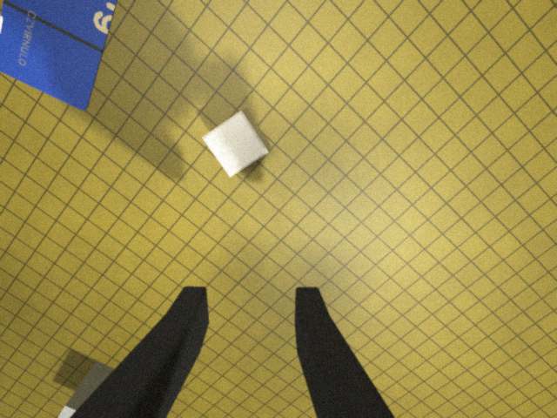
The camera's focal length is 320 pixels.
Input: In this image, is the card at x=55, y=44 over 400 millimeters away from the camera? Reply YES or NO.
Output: NO
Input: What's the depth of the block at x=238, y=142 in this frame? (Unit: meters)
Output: Around 0.169 meters.
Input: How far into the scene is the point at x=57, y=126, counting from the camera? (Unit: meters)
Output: The point at x=57, y=126 sits about 0.194 meters away.
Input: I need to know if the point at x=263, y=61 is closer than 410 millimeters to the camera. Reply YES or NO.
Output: YES
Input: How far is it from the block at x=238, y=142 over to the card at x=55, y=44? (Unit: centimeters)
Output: Estimated: 11.5 centimeters.
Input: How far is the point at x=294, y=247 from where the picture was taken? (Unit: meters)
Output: The camera is 0.217 meters from the point at x=294, y=247.
